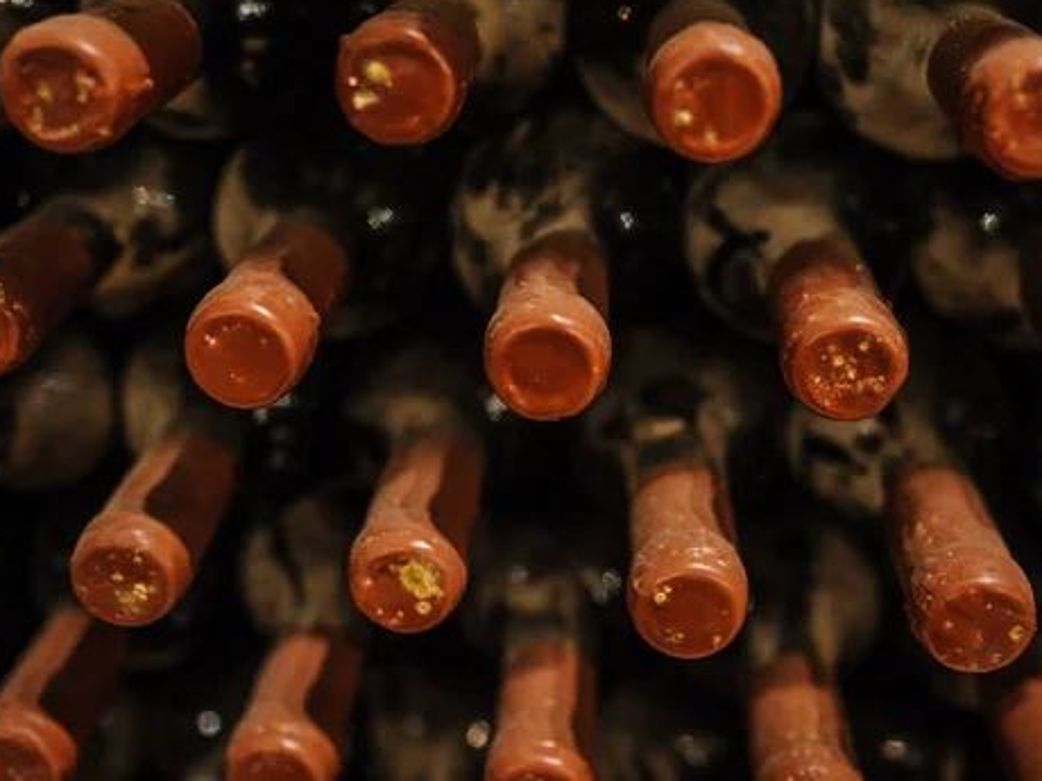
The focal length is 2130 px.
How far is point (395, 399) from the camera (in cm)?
55.9
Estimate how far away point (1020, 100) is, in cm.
42.4
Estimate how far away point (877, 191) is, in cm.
53.5
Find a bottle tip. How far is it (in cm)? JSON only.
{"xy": [73, 82], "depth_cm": 43.7}
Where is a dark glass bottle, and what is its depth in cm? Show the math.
Location: (932, 505)
Edges: (909, 324), (995, 668)
Apparent size = √((995 - 909)² + (668 - 324)²) = 355 px
True size ≈ 8.2 cm
Depth = focal length × true size / apparent size = 2130 × 8.2 / 355 = 49.2 cm
